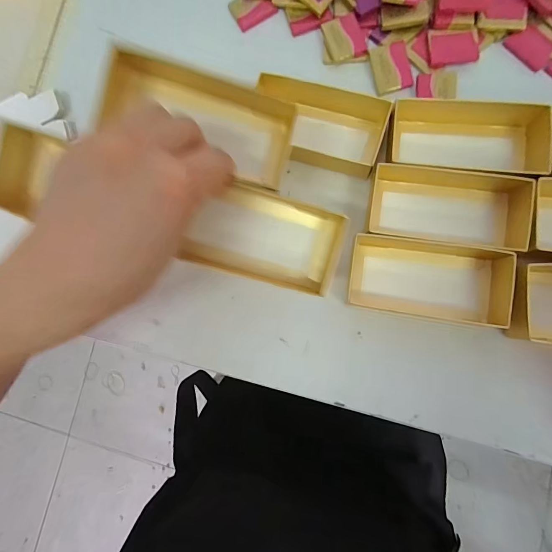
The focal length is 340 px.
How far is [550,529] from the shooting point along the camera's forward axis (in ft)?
2.80

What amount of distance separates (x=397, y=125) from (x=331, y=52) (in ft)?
0.29

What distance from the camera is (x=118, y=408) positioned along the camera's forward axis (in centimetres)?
104.1

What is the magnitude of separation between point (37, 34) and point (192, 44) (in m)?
0.16

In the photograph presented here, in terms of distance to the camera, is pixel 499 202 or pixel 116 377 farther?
pixel 116 377

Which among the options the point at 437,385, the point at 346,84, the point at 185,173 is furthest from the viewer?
the point at 346,84

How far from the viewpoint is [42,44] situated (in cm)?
34.7

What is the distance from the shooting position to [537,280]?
0.883 feet

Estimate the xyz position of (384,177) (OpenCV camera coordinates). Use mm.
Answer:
(94, -85, 290)

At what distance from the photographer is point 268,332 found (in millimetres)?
290

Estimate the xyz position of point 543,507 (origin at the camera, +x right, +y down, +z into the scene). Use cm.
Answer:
(68.9, 59.8, 86.5)

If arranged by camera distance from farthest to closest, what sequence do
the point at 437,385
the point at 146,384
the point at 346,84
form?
1. the point at 146,384
2. the point at 346,84
3. the point at 437,385

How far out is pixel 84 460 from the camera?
102.6 centimetres

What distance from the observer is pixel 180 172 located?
0.15 m

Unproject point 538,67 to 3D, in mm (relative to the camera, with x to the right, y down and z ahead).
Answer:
(222, -177, 284)

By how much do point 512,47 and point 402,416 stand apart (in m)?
0.33

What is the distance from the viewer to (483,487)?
0.89 metres

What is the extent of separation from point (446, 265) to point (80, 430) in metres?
1.19

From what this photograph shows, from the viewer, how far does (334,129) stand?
0.963 ft

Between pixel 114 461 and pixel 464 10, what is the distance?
1.25m

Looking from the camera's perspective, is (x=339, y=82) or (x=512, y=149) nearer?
(x=512, y=149)

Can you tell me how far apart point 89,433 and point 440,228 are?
46.29 inches

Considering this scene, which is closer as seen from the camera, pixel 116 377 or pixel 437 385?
pixel 437 385
